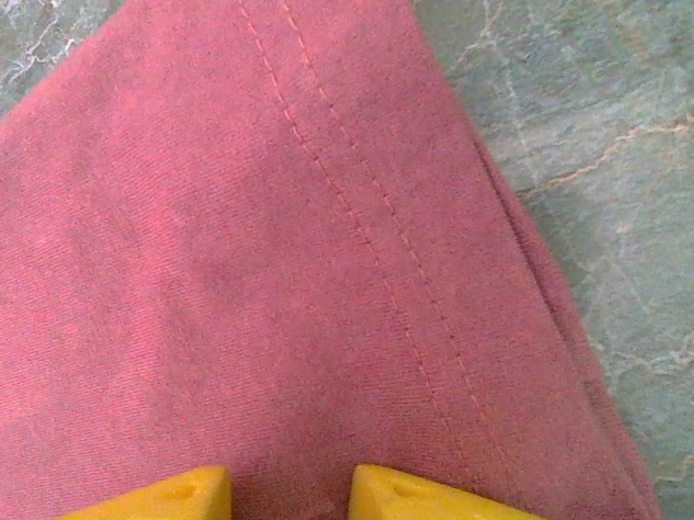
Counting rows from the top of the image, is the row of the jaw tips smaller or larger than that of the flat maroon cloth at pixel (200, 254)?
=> The row number is larger for the jaw tips.
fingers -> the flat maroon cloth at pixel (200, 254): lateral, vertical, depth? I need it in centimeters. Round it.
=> 2 cm to the left, 4 cm up and 2 cm forward, relative to the hand.
